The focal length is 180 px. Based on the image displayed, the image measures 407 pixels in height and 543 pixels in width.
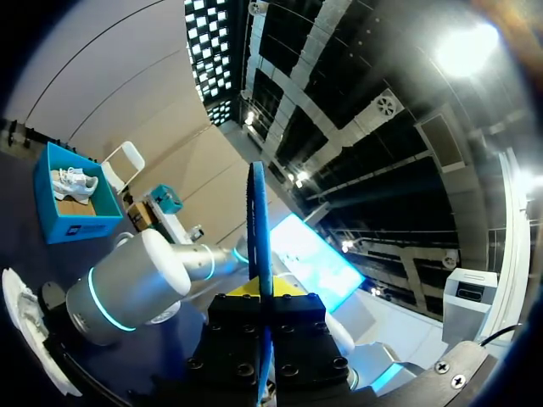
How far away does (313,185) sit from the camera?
700.1cm

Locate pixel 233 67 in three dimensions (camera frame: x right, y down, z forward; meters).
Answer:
(-1.316, -5.170, 5.018)

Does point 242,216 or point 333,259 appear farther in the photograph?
point 242,216

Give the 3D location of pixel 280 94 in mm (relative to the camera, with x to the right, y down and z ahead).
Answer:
(356, -3721, 5047)

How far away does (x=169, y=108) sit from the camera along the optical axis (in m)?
1.836

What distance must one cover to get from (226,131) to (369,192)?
6.657 metres

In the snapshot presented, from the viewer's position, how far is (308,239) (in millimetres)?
1694

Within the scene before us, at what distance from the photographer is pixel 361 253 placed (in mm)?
6975

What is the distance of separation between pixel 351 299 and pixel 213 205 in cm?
223.9

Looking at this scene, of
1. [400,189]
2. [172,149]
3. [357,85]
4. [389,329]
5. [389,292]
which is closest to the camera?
[389,329]

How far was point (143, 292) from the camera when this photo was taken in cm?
13.6

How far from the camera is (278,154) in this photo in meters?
7.415

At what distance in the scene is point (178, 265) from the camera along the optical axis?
0.601ft

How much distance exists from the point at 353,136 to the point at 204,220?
164.63 inches

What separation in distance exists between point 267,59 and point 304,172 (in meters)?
4.454

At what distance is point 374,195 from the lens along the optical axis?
15.958 feet

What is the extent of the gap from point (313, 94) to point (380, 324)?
5.417m

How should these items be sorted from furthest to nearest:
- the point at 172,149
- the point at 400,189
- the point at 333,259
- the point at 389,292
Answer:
the point at 389,292 > the point at 400,189 > the point at 172,149 > the point at 333,259

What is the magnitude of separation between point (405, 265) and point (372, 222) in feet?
7.583

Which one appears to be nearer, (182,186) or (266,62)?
(182,186)

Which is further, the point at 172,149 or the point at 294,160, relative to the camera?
the point at 294,160

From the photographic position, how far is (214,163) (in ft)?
7.863

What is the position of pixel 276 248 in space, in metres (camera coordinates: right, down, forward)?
(0.066, 0.409, 1.763)
